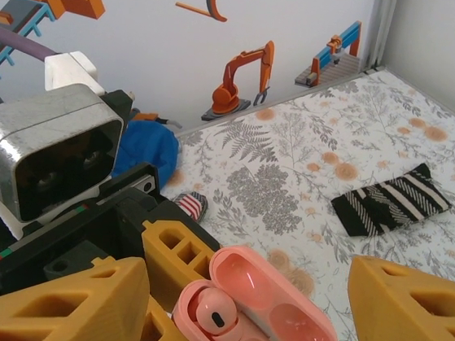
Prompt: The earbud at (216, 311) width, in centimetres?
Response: Roughly 1.5 centimetres.

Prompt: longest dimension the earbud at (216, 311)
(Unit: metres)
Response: Roughly 0.022 metres.

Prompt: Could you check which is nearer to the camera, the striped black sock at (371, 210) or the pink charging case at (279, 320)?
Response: The pink charging case.

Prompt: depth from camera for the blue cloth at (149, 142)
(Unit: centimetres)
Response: Roughly 60.0 centimetres.

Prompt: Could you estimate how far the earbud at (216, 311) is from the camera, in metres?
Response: Roughly 0.125 metres.

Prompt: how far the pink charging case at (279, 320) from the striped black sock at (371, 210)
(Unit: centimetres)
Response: Roughly 40.7 centimetres.

